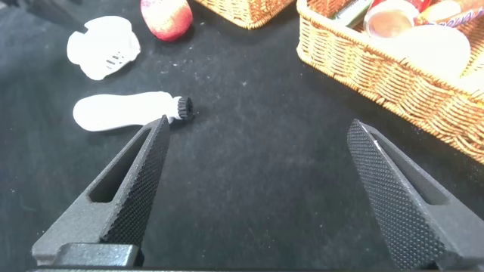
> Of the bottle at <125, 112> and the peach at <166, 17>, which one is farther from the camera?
the peach
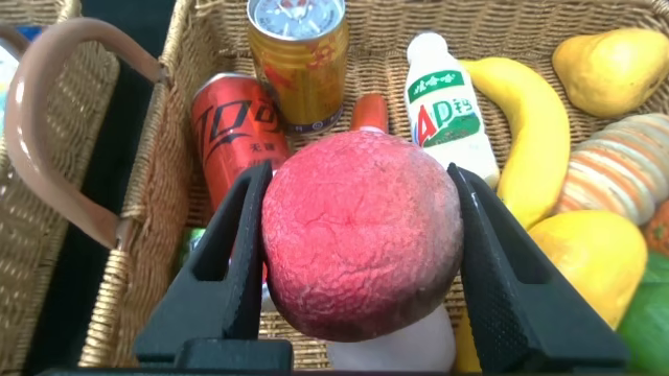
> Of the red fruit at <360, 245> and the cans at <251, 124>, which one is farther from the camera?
the cans
